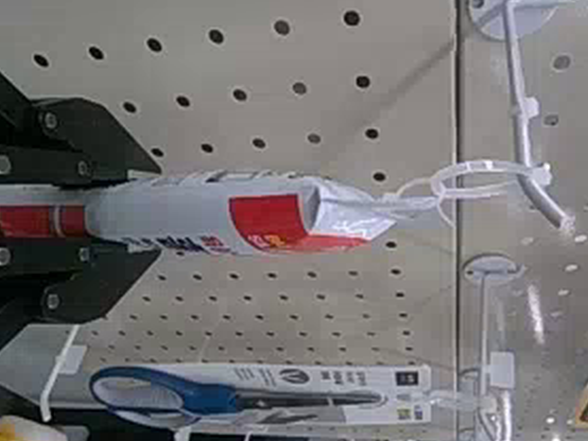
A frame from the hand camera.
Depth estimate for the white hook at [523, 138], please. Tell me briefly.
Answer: 120 mm or so.
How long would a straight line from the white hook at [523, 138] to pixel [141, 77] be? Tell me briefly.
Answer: Best guess: 171 mm.
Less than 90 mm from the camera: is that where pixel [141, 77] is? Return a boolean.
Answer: false
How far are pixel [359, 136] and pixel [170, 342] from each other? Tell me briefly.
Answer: I'd say 306 mm.
